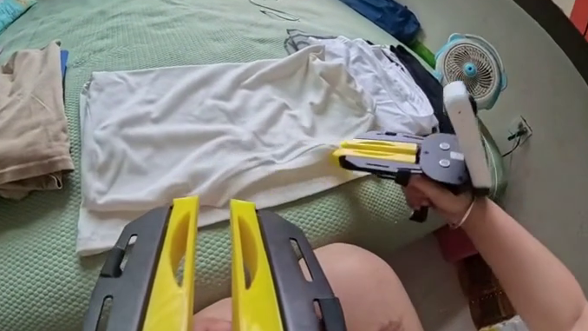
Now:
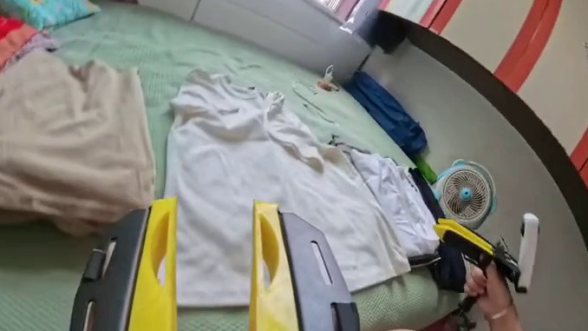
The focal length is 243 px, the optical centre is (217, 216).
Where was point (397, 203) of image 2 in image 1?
[375, 83]
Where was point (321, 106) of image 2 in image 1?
[284, 9]
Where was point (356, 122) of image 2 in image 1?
[330, 16]
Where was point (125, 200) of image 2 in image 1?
[37, 154]
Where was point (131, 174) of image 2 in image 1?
[40, 131]
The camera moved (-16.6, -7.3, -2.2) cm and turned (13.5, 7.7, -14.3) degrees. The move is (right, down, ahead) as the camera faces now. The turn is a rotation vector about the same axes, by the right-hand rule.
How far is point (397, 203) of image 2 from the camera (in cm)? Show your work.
Same point in image 1: (375, 83)
Lens distortion: too large to triangulate
Depth ≈ 63.9 cm
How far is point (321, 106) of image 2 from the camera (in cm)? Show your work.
Same point in image 1: (284, 9)
Lens distortion: too large to triangulate
Depth ≈ 115.8 cm
